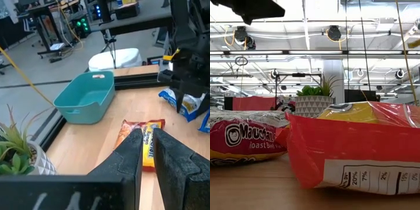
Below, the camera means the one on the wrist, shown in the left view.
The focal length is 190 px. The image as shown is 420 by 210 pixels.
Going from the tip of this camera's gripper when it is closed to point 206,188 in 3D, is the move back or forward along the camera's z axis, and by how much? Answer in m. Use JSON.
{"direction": "back", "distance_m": 0.063}

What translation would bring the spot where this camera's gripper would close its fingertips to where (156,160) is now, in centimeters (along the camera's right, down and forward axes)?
(0.1, 0.8, -1.3)

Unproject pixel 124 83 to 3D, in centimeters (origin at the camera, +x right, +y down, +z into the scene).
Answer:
(7.2, -7.7, 68.3)

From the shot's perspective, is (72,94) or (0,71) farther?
(0,71)

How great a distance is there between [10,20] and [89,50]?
2.89 meters

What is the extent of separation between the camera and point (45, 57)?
14.215ft

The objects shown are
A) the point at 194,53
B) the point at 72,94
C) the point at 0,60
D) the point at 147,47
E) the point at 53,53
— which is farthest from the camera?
the point at 0,60

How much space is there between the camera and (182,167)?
0.06 metres

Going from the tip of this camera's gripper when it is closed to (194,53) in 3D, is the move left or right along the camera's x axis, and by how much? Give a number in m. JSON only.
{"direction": "right", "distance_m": 0.151}

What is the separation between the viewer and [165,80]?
1.431 feet

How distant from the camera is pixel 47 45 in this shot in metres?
4.30

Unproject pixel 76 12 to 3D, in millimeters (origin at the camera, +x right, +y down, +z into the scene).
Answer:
(-698, -2298, 4840)

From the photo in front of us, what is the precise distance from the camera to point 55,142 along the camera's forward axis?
55.3cm

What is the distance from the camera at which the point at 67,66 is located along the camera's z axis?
352.4 cm

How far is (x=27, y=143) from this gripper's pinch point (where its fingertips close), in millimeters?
321

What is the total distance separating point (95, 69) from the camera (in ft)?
5.12

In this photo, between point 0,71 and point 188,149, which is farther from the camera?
point 0,71

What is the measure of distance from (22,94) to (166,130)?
2.96 metres

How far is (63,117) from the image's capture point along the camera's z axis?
0.61 metres

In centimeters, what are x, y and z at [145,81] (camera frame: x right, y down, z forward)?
(14.2, -8.3, 65.5)

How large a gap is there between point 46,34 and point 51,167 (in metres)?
4.52

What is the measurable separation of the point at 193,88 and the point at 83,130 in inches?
13.00

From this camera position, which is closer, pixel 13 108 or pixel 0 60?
pixel 13 108

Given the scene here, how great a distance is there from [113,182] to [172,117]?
492 mm

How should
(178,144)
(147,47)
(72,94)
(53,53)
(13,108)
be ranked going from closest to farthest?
(178,144) → (72,94) → (13,108) → (147,47) → (53,53)

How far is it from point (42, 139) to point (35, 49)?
4.93 m

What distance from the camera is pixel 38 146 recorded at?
14.13 inches
